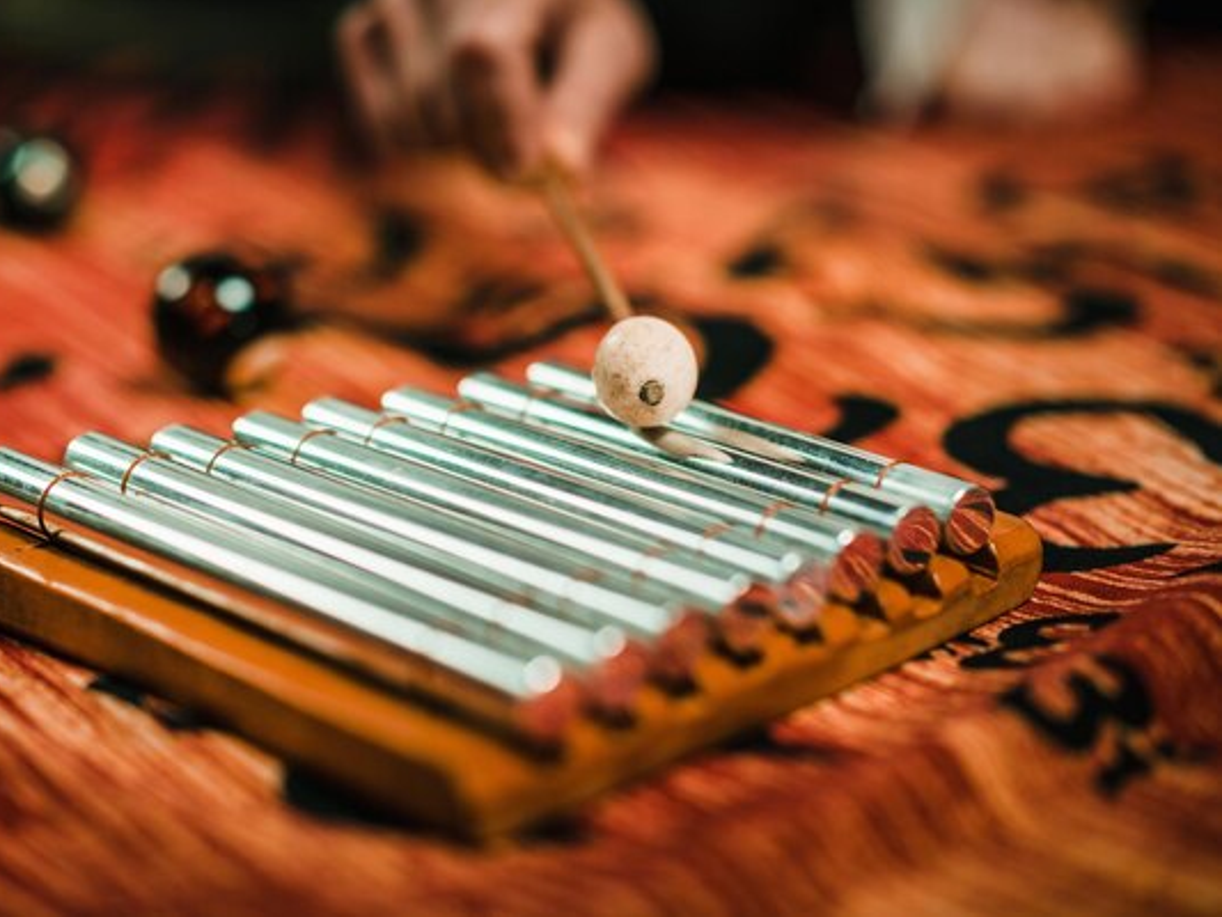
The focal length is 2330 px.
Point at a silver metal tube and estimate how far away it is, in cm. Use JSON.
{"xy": [280, 597], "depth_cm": 44.8}
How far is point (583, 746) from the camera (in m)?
0.420
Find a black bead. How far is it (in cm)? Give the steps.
Position in the image: (216, 312)
Edge pixels: (161, 349), (294, 262)
Apparent size = √((294 − 161)² + (349 − 262)²) = 159 px
True size ≈ 4.2 cm
Depth = focal length × true size ÷ apparent size = 2330 × 4.2 ÷ 159 = 61.5 cm
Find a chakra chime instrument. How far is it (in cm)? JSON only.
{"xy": [480, 585], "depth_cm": 45.0}
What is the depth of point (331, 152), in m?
0.848
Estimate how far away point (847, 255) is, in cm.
72.3
